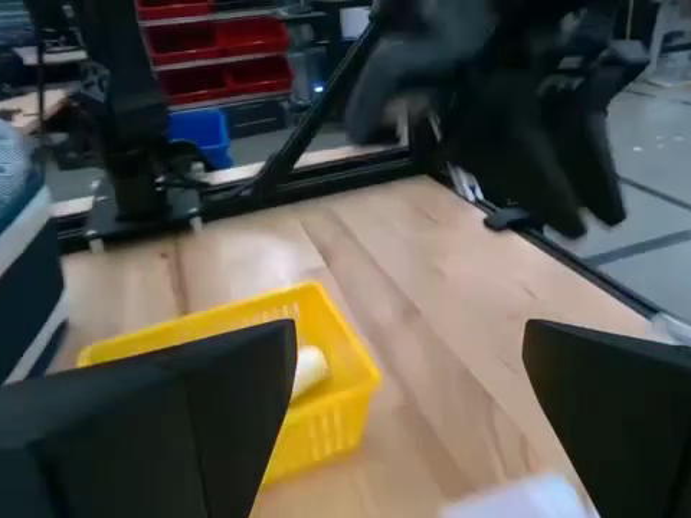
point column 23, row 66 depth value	6.8 ft
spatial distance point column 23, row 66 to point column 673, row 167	10.8 ft
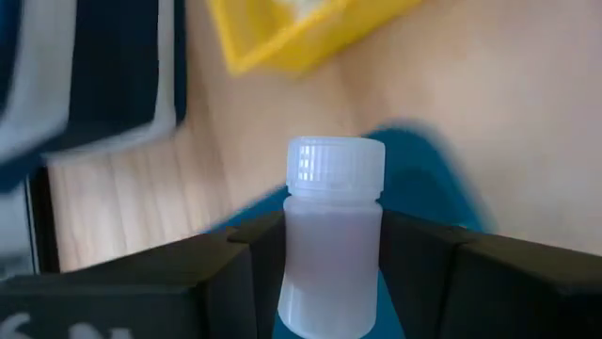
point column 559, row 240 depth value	0.5 ft
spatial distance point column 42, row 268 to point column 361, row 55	1.4 ft
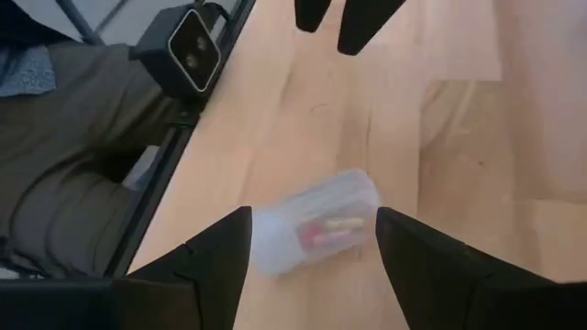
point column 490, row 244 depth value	0.4 ft
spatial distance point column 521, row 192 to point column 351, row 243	0.3 ft
